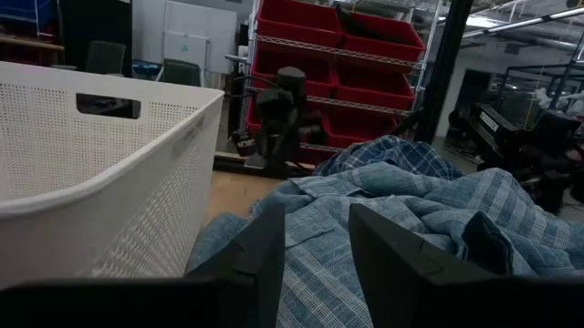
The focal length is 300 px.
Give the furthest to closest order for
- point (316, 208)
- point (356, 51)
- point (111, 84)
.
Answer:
point (356, 51) → point (111, 84) → point (316, 208)

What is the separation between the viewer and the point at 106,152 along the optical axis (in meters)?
0.37

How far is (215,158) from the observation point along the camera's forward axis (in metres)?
0.80

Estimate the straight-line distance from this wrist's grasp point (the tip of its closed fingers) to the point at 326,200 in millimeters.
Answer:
161

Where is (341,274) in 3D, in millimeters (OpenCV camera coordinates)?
(29, 67, 182)

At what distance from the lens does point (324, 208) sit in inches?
10.04

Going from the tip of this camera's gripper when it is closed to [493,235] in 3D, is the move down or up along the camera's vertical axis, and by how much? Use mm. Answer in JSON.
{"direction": "down", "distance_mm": 31}

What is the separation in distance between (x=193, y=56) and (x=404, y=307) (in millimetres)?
4040

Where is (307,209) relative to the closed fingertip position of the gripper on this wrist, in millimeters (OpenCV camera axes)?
(2, 16, 140)

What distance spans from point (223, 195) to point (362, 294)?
19.03 inches

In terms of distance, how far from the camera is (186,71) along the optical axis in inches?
115.81

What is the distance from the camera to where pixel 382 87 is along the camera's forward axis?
1802 millimetres

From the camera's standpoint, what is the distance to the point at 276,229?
82 millimetres

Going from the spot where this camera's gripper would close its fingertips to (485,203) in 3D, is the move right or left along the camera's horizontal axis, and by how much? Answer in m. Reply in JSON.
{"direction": "right", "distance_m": 0.184}

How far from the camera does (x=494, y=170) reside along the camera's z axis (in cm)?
31.6

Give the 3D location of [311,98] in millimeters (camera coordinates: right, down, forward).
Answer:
(104, -406, 1759)

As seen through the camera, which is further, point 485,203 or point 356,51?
point 356,51

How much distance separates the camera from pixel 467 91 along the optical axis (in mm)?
4413

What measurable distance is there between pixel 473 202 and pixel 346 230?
15.8cm

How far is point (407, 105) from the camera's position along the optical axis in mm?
1913

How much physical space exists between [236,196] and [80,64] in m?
3.27

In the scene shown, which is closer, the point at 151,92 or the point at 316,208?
the point at 316,208

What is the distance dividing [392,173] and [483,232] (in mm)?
157

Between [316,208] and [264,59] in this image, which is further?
[264,59]

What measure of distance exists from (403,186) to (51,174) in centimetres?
43.2

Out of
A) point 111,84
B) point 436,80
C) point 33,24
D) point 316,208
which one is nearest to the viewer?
point 316,208

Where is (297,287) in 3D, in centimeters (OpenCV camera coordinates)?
(0.2, 7.4, 18.0)
